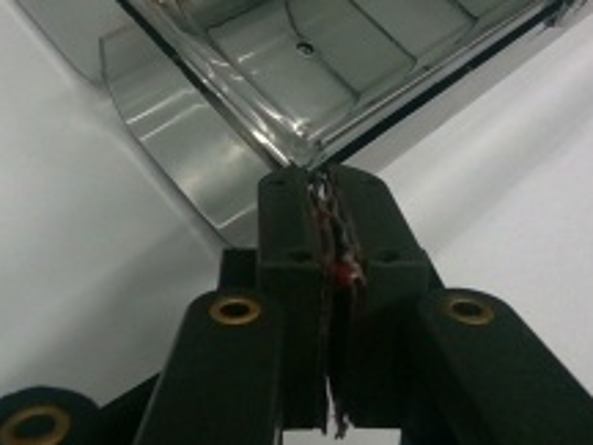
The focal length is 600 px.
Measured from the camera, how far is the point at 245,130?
3.76 inches

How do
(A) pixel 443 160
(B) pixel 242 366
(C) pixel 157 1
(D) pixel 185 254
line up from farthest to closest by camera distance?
(A) pixel 443 160
(D) pixel 185 254
(C) pixel 157 1
(B) pixel 242 366

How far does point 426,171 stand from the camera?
0.557ft

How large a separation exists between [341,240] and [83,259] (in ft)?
0.246

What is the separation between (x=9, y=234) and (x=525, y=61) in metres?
0.166

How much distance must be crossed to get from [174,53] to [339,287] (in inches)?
2.28

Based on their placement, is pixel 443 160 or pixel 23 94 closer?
pixel 23 94

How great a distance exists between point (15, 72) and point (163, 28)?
2.57 inches

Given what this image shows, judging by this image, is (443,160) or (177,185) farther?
(443,160)

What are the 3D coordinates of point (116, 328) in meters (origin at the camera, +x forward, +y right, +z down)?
(0.131, -0.040, 0.023)

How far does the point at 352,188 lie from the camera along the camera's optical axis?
9.7cm

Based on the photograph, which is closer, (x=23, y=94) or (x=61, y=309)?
(x=61, y=309)

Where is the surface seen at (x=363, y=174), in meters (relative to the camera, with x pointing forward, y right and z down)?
(0.102, 0.011, -0.008)

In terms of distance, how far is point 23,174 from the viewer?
0.141m

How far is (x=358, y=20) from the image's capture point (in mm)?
186

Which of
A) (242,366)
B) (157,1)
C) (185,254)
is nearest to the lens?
(242,366)

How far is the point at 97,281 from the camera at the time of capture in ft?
0.440

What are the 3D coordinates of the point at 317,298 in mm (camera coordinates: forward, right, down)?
(78, 3, 10)

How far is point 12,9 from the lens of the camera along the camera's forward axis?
162 millimetres

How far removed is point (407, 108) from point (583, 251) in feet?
0.277

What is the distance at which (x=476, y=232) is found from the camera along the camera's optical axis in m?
0.165

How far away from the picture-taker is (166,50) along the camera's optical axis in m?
0.111

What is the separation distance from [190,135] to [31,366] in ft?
0.222
